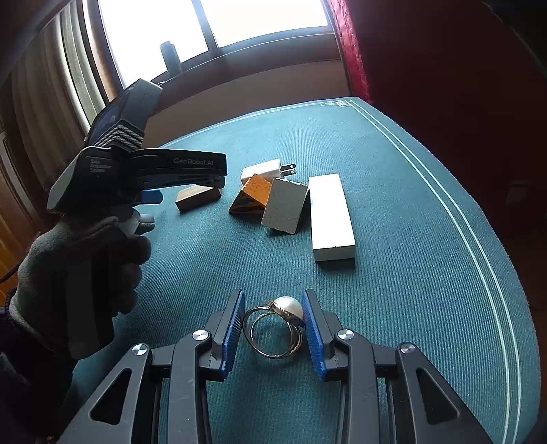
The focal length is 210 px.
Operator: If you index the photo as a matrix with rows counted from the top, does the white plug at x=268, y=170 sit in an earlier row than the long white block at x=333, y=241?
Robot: yes
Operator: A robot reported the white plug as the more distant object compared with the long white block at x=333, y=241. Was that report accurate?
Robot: yes
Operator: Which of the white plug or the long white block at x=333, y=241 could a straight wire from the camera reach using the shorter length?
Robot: the long white block
